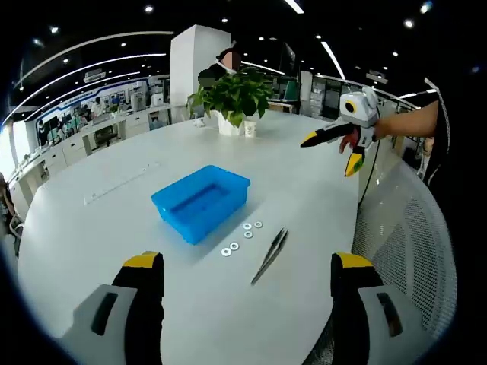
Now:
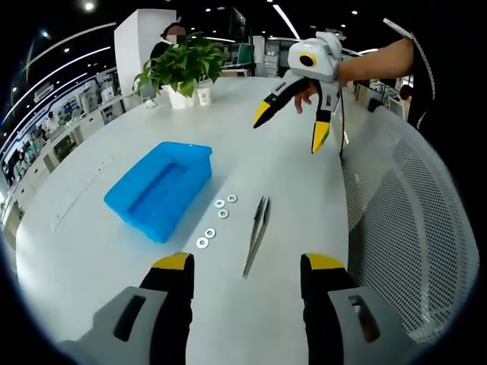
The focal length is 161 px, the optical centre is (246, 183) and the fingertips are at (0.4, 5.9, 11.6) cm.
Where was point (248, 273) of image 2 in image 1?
[256, 282]
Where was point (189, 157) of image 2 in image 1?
[230, 183]
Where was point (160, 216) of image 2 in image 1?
[198, 223]
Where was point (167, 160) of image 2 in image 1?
[211, 180]
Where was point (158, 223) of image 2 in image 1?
[195, 228]
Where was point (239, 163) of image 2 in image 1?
[270, 197]
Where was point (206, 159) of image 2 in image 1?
[244, 189]
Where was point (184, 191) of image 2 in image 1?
[222, 210]
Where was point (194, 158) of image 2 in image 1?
[234, 186]
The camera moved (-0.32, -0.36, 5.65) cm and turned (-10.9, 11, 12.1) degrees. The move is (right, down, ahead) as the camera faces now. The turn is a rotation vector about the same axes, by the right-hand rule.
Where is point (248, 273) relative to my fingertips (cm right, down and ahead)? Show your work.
In image 1: (256, 282)
Lens distortion: too large to triangulate
Depth by eye: about 16.2 cm
Right of the camera: about 0.2 cm
Down from the camera: about 10.2 cm
Offset = (right, down, depth) - fingertips = (0.2, 10.2, 16.2) - (0.4, 5.9, 11.6) = (-0.2, 4.3, 4.6) cm
Between the fingers? no
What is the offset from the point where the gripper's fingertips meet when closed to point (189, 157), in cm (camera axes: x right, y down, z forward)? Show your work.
In image 1: (230, 183)
Lens distortion: small
Without the rotation = (230, 183) rotated by (10.9, -11, -12.1) degrees = (194, 159)
Parallax in x = 194 - 189 = 5 px, too small to triangulate
Depth by eye: about 27.7 cm
Right of the camera: about -10.3 cm
Down from the camera: about -4.8 cm
Offset = (right, down, depth) - fingertips = (-10.3, -4.8, 27.7) - (0.4, 5.9, 11.6) = (-10.7, -10.7, 16.1) cm
Between the fingers? no
